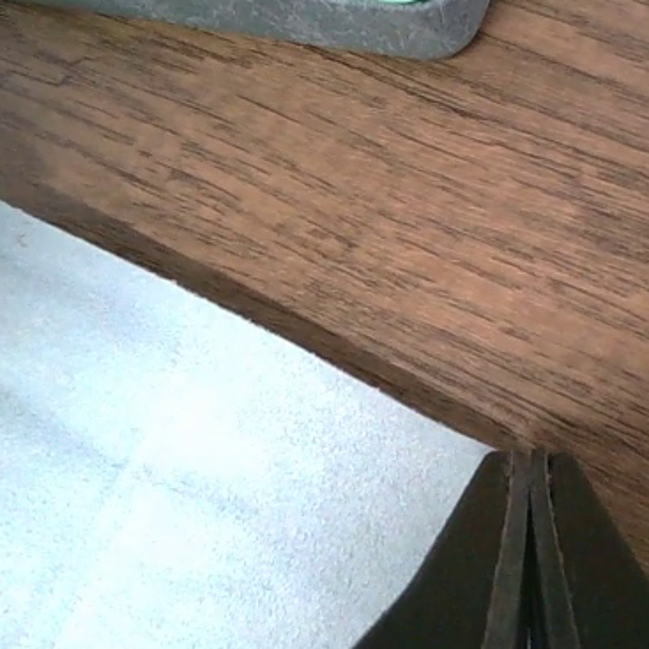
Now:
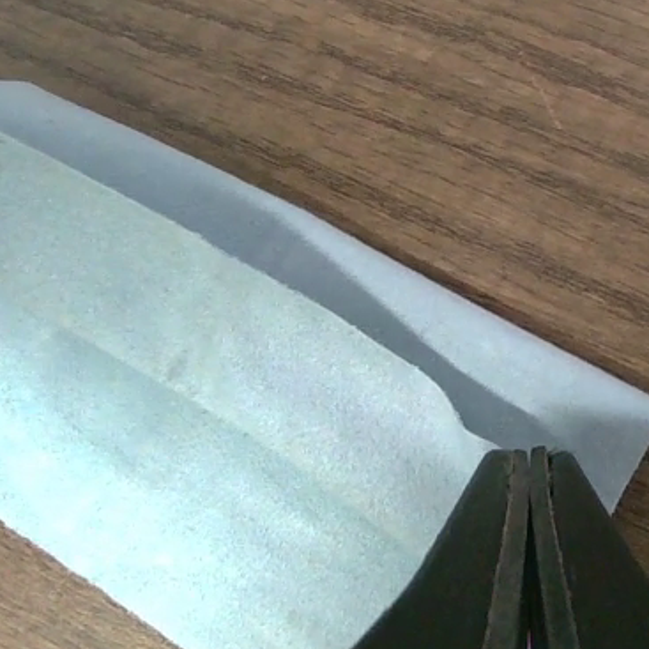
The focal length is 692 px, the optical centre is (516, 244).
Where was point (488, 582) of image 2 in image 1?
on the gripper
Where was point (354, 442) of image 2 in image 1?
moved
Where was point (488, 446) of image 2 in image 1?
moved
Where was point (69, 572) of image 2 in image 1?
out of view
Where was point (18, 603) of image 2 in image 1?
out of view
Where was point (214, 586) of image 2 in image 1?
out of view
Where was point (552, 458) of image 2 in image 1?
on the gripper
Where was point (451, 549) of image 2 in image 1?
on the gripper
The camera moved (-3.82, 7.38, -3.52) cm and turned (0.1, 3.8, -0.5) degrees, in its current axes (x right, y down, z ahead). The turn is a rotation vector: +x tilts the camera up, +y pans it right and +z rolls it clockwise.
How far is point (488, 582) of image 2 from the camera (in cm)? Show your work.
Match in image 1: it moves with the camera, so can't triangulate
Depth by eye ≈ 6.1 cm
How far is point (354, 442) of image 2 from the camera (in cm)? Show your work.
Match in image 1: it moved, so can't triangulate
Depth by eye ≈ 11.1 cm
